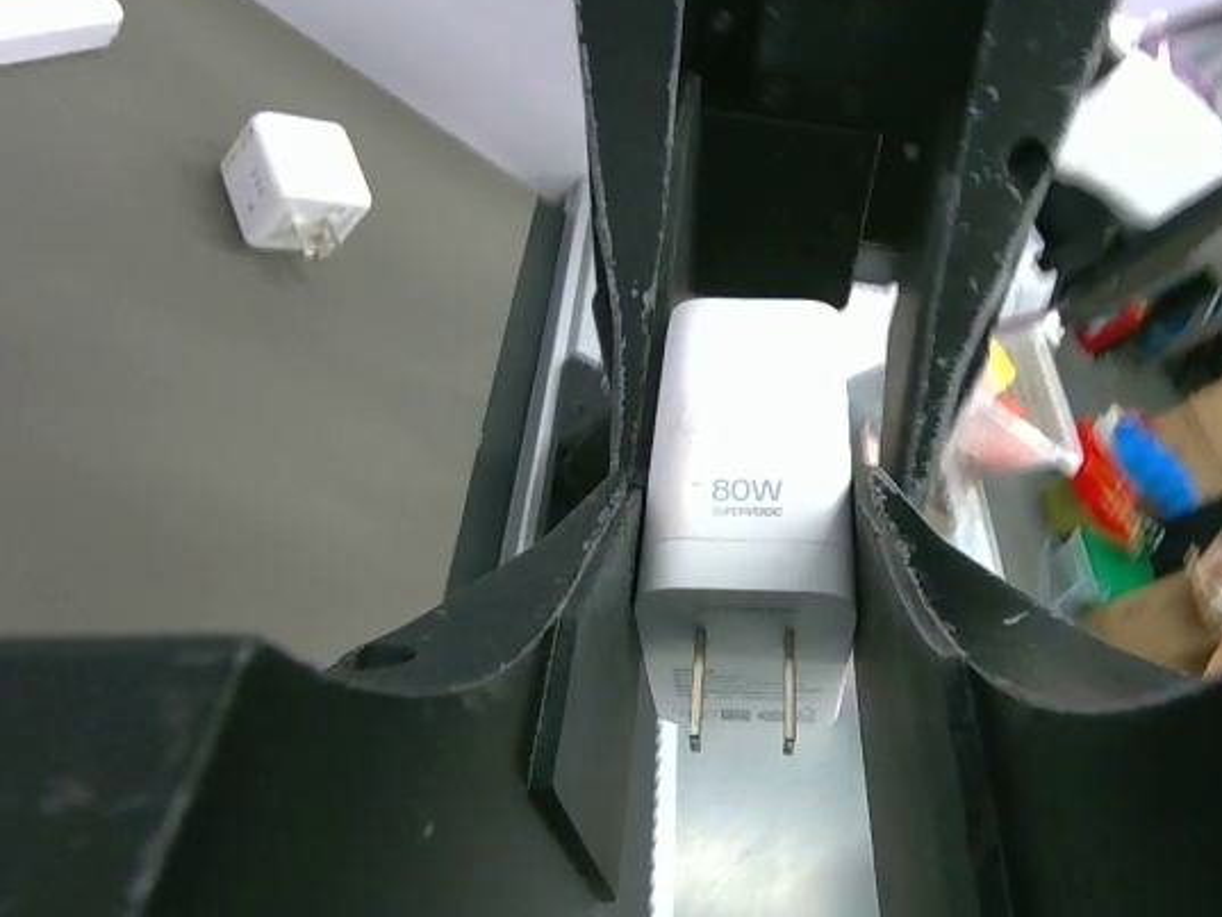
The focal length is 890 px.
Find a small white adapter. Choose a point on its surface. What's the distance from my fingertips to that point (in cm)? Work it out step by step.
Where the fingertips would meet: at (745, 486), depth ≈ 14.9 cm
Small white adapter: at (299, 187), depth ≈ 48.8 cm
Ahead = object depth - fingertip depth = 48.8 - 14.9 = 33.9 cm
Right of the fingertips ≈ -24.4 cm
Down from the fingertips ≈ -12.1 cm
Total distance = √(ahead² + right² + down²) = √(33.9² + (-24.4)² + (-12.1)²) = 43.5 cm
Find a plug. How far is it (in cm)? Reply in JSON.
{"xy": [749, 554], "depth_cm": 12.1}
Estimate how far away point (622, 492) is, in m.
0.128
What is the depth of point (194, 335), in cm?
45.8
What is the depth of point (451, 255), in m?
0.628
